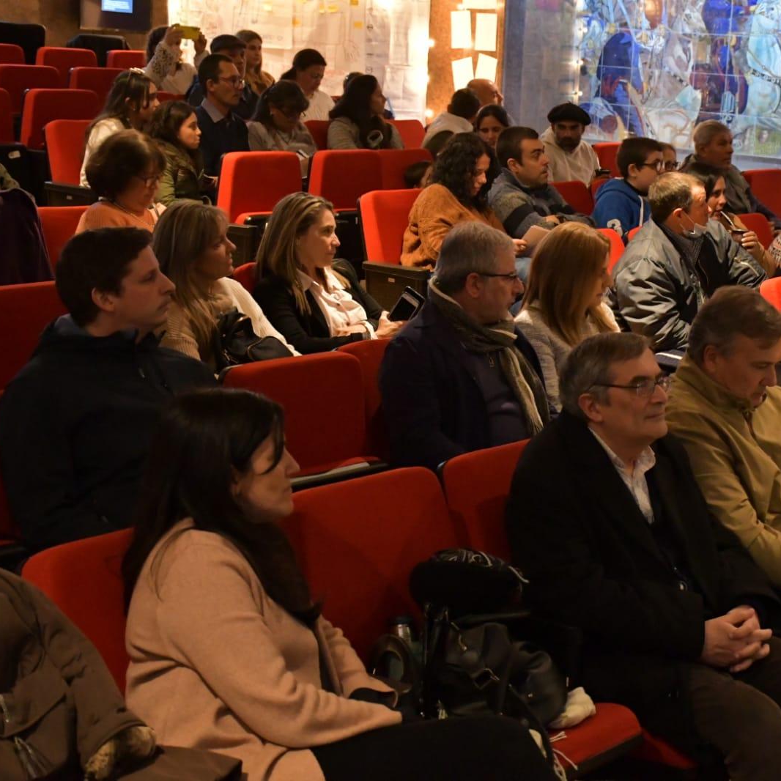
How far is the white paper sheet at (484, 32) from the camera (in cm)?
1209.4
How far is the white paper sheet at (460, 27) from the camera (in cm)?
1214.1
